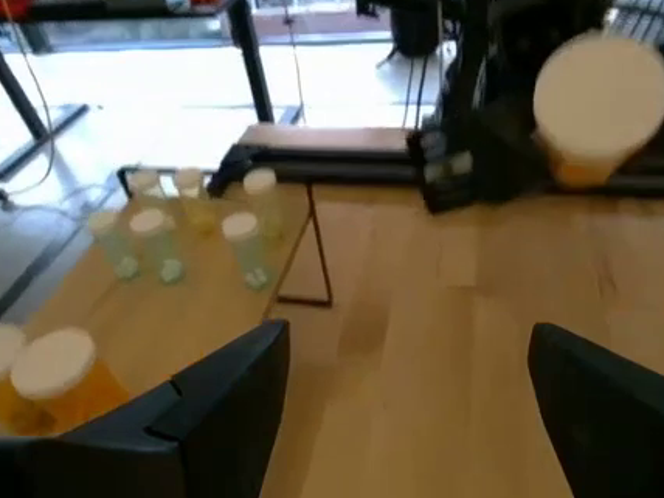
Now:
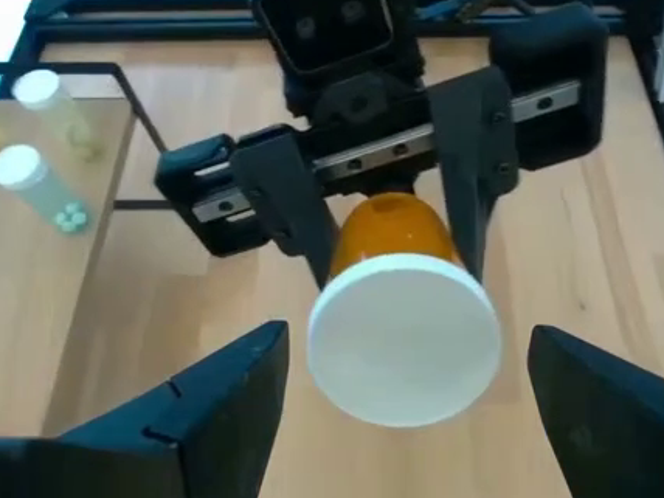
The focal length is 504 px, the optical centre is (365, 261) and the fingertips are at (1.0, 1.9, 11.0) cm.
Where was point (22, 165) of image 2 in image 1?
[244, 223]
